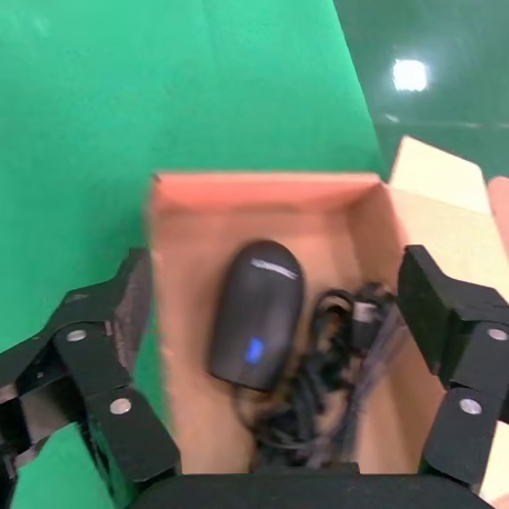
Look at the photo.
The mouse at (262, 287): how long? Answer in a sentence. It's 96 millimeters long.
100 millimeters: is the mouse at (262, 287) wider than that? Nope.
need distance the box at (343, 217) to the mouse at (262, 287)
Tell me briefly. Looks like 108 millimeters.
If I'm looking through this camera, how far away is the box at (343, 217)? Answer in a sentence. The depth is 380 millimeters.
